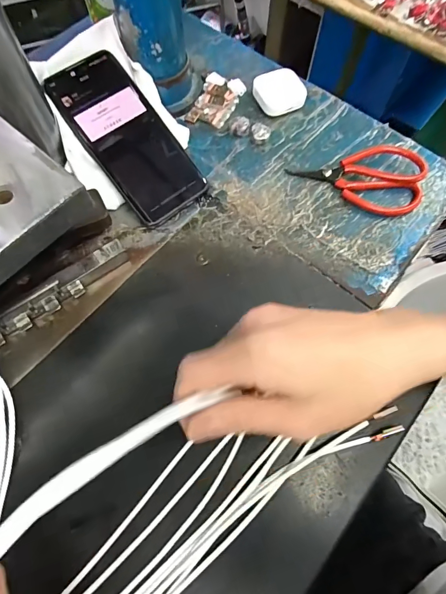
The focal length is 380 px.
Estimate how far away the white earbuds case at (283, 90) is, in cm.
41.0
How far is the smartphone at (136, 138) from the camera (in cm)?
35.7
